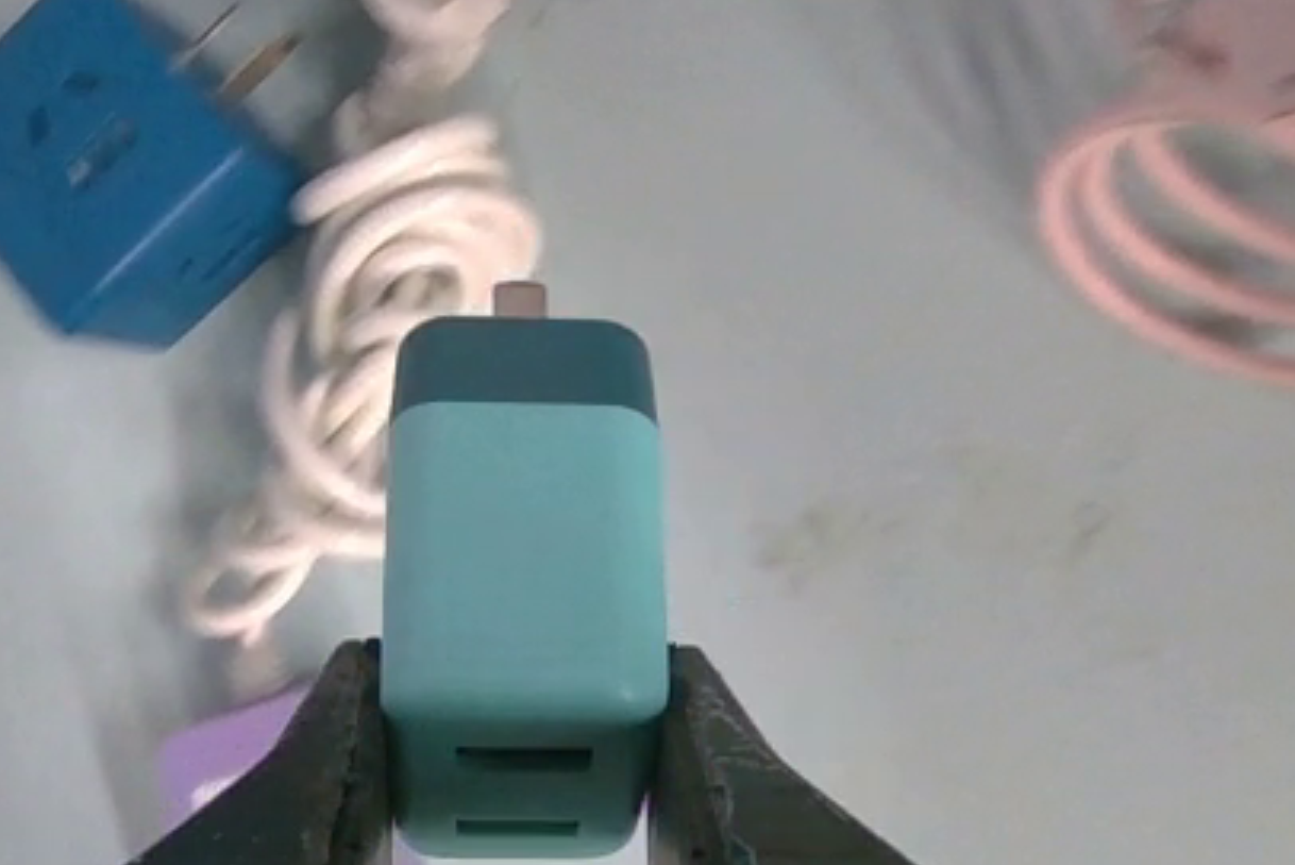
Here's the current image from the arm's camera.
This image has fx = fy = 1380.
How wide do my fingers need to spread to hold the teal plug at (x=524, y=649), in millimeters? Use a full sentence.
The real-world width of the teal plug at (x=524, y=649) is close to 25 millimeters.
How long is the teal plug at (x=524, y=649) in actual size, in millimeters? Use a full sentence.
The object referred to as the teal plug at (x=524, y=649) is roughly 60 millimeters long.
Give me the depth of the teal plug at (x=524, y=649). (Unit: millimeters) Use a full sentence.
The teal plug at (x=524, y=649) has a depth from the camera of 122 millimeters.
